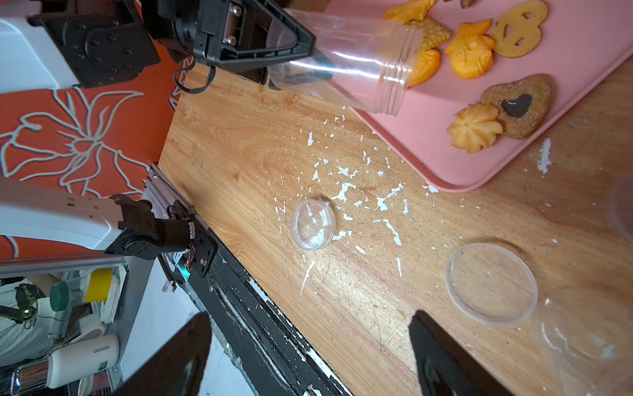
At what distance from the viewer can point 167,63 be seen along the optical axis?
0.606m

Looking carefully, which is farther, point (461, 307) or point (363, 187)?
point (363, 187)

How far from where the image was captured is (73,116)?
1.699 feet

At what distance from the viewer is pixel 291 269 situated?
1.125 feet

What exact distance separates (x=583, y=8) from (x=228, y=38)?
0.299 meters

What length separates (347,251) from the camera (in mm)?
297

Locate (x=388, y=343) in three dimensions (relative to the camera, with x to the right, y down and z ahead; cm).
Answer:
(7.8, 14.7, 25.8)

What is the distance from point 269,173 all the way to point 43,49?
26.4 centimetres

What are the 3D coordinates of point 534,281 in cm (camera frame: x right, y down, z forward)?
(17.7, 6.3, 19.6)

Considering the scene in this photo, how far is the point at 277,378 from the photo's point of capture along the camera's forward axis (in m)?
0.339

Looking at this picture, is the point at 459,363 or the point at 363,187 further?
the point at 363,187

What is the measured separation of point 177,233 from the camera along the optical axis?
46.6 centimetres

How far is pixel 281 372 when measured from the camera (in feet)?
1.104

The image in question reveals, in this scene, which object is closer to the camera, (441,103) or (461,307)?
(461,307)

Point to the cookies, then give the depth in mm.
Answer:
(470, 54), 222 mm

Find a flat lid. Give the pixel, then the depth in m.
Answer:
[491, 284], 0.215 m

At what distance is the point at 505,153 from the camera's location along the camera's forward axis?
218 millimetres

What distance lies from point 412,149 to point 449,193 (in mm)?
59

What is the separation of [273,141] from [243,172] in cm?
8.6
